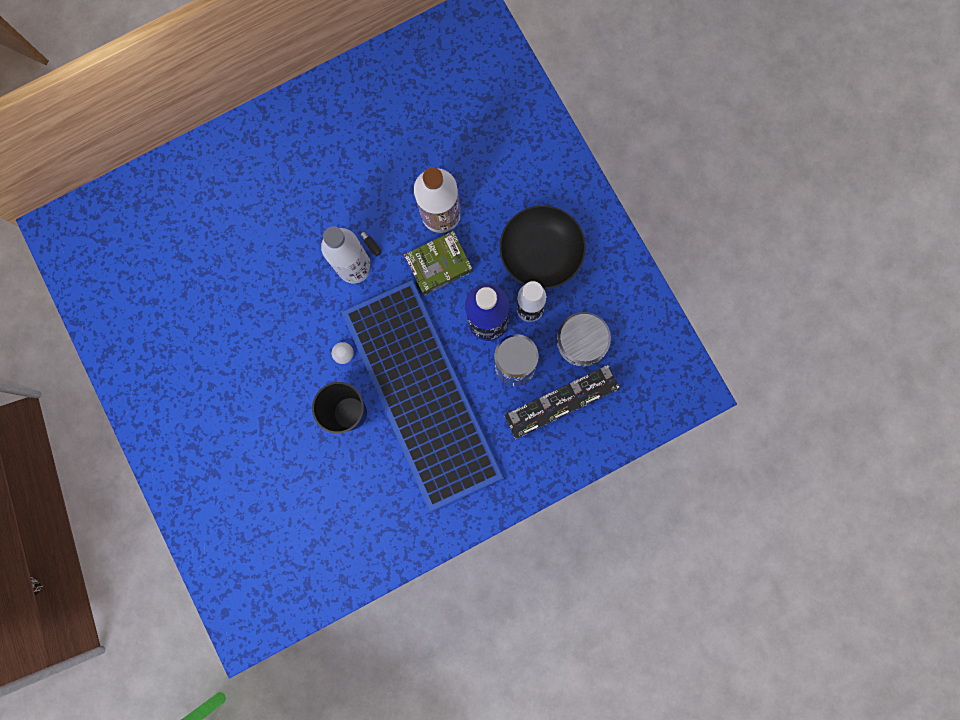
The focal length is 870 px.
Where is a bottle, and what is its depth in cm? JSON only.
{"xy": [531, 302], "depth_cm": 130.8}
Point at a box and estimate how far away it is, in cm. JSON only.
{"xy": [561, 401], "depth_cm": 136.3}
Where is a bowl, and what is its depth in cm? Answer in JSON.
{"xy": [542, 246], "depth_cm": 144.1}
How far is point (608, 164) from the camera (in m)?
2.190
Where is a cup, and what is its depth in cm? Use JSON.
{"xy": [338, 408], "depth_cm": 141.2}
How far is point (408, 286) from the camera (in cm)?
142.7
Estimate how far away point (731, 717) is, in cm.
199.6
